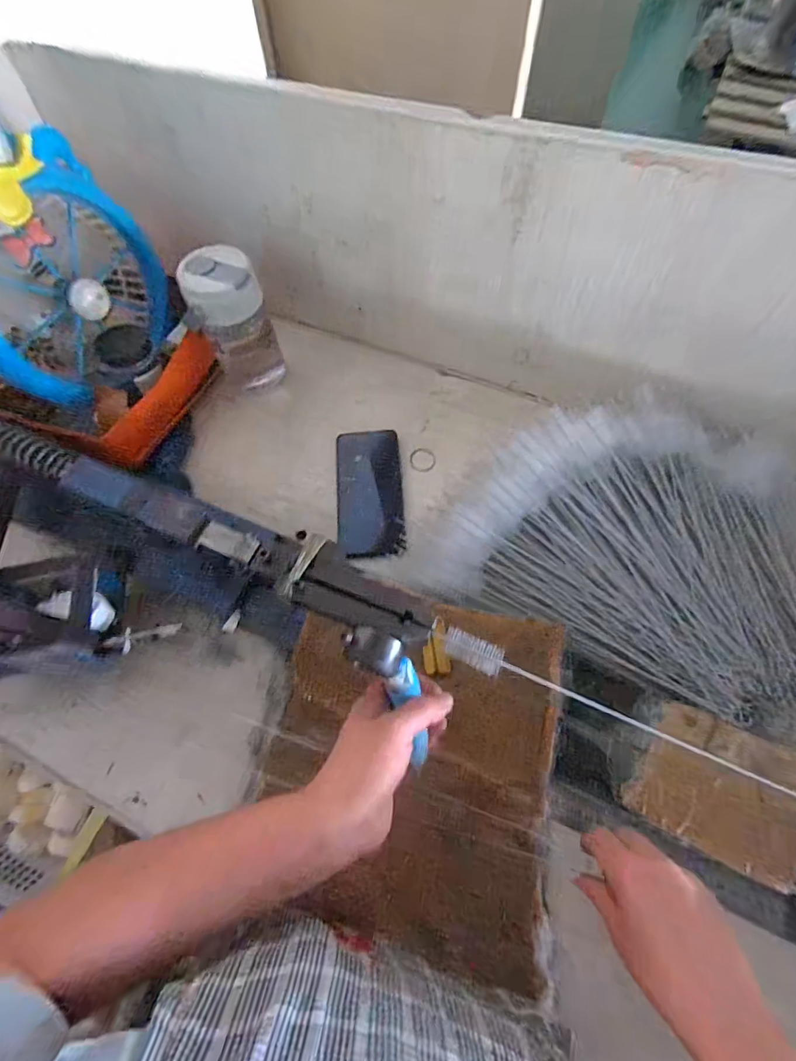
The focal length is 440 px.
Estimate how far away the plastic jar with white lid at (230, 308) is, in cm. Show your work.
Opposite edges: (206, 245), (253, 390)
Real span across the view: about 18.5 cm
Span in pixels = sqrt((253 - 206)^2 + (390 - 245)^2) = 152 px
Distance = focal length * real span / span in pixels = 440 * 18.5 / 152 = 53.6 cm
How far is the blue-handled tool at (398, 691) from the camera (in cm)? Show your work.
Opposite edges: (350, 631), (426, 761)
Real span across the view: about 11.2 cm
Span in pixels = sqrt((426 - 350)^2 + (761 - 631)^2) = 151 px
Distance = focal length * real span / span in pixels = 440 * 11.2 / 151 = 32.6 cm
